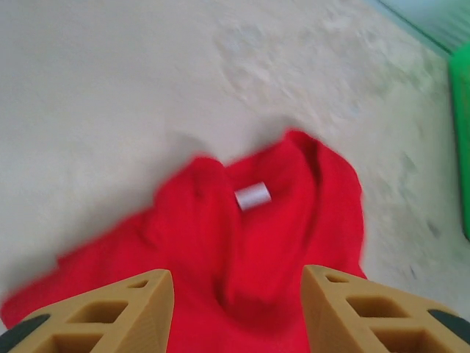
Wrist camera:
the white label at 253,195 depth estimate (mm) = 230
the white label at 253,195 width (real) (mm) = 16
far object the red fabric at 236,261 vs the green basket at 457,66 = green basket
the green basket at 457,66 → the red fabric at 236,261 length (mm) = 457
